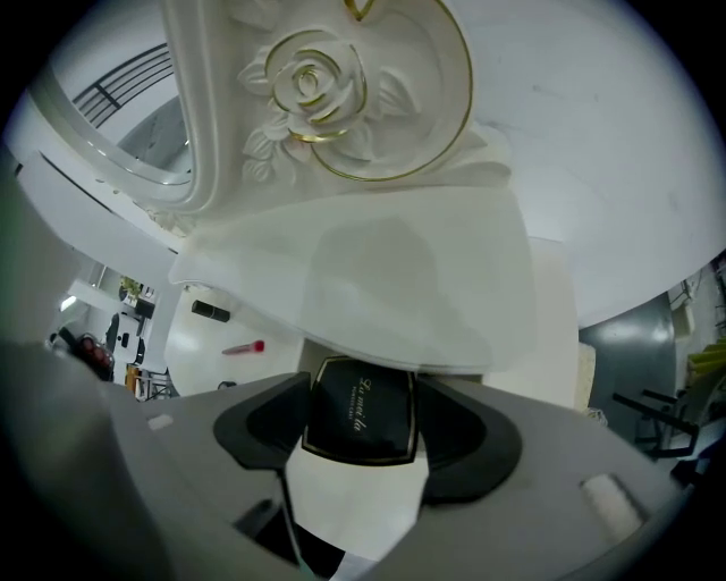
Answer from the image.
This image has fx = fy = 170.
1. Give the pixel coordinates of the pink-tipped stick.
column 241, row 350
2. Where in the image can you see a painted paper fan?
I'd need a view that shows the painted paper fan, and this one doesn't.
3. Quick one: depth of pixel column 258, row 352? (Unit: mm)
239 mm.
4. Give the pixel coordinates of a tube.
column 209, row 311
